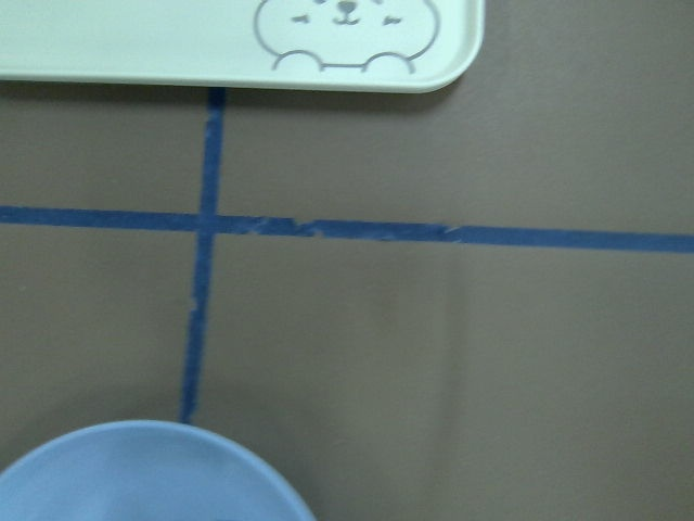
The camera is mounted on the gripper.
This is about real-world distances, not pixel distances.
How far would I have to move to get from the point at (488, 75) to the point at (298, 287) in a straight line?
About 15.8 cm.

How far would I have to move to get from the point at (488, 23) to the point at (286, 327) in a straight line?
About 20.4 cm.

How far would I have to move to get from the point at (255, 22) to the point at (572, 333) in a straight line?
About 24.4 cm.

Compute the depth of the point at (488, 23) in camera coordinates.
About 28.3 cm.

